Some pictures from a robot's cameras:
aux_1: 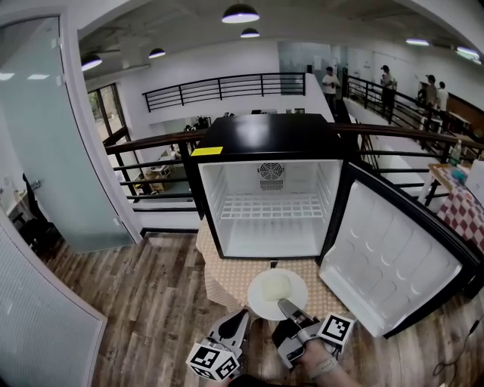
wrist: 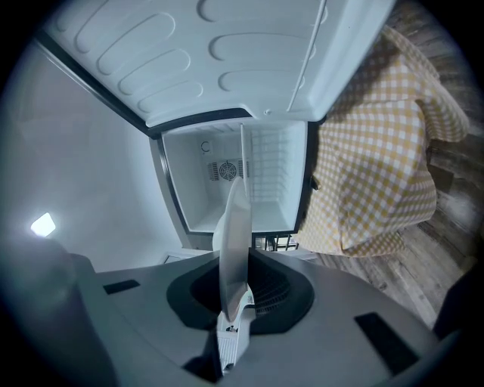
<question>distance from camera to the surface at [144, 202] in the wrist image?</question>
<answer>152.9cm.</answer>
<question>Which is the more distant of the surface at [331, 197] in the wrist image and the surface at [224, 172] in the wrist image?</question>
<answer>The surface at [224, 172] in the wrist image.</answer>
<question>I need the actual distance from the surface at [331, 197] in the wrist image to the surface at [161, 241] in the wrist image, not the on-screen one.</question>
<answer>247.5cm.</answer>
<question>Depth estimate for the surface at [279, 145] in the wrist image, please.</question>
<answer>46.8cm.</answer>
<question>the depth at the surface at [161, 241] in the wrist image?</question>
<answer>179.2cm.</answer>
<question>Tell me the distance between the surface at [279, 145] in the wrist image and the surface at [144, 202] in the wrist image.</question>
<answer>207.4cm.</answer>
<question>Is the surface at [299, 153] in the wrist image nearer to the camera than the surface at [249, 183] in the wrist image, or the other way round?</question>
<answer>The surface at [299, 153] in the wrist image.</answer>
